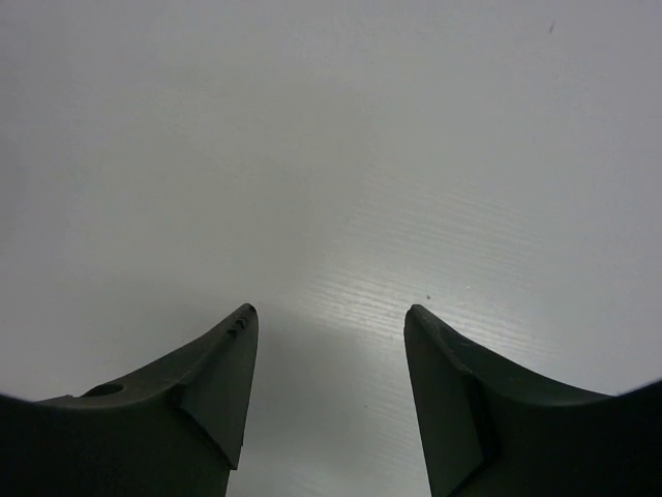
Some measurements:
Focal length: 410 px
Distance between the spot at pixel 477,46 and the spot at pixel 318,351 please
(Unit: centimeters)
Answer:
26.8cm
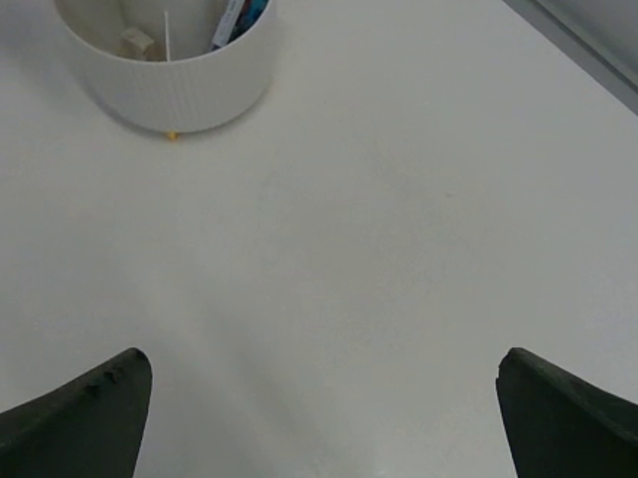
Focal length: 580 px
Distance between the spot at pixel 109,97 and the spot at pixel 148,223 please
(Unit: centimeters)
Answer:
9.3cm
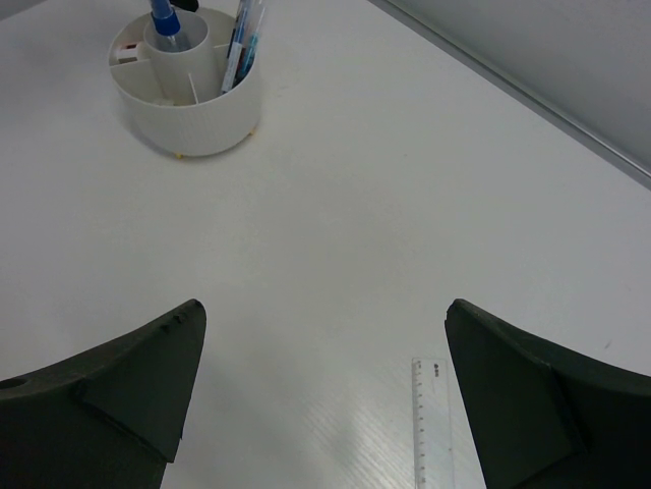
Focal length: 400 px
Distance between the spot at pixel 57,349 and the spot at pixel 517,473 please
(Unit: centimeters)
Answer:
39.9cm
